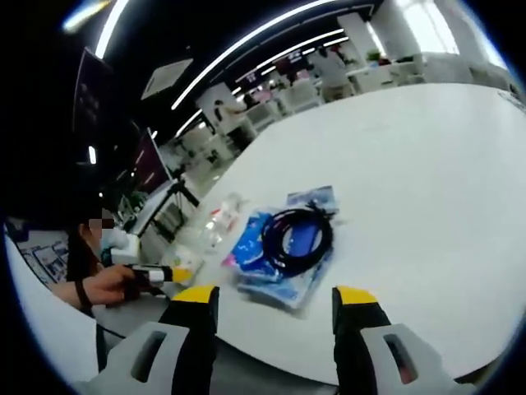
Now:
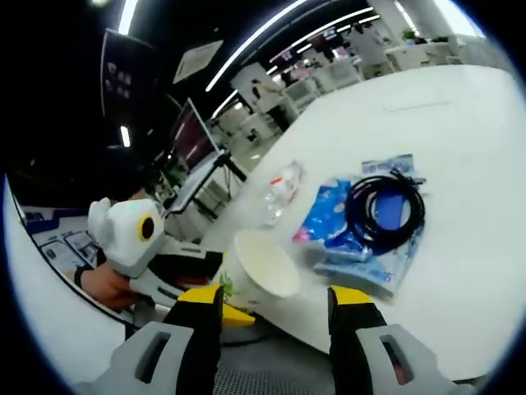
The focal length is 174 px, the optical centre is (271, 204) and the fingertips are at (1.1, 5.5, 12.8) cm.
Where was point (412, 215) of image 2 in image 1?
[322, 242]
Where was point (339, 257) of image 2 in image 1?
[255, 279]
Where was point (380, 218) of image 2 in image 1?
[293, 246]
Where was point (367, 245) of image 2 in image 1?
[278, 269]
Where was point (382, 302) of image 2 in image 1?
[292, 315]
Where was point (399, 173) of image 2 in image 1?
[314, 205]
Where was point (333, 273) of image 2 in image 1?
[251, 292]
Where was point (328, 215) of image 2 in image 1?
[252, 243]
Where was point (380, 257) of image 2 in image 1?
[290, 279]
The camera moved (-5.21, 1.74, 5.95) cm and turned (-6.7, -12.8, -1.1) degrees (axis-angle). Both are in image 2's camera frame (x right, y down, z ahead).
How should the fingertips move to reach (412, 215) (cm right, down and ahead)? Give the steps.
Same point in image 1: (322, 242)
Lens distortion: too large to triangulate
Estimated depth ~ 16.0 cm
Right of the camera ~ 17.4 cm
Down from the camera ~ 1.3 cm
Offset = (right, down, depth) - fingertips = (17.4, 1.3, 16.0) - (1.1, 5.5, 12.8) = (16.3, -4.2, 3.2) cm
Between the fingers? no
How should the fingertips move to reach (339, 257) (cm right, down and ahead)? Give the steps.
Same point in image 1: (255, 279)
Lens distortion: too large to triangulate
Estimated depth ~ 18.8 cm
Right of the camera ~ 8.2 cm
Down from the camera ~ 6.3 cm
Offset = (right, down, depth) - fingertips = (8.2, 6.3, 18.8) - (1.1, 5.5, 12.8) = (7.1, 0.8, 6.0) cm
Between the fingers? no
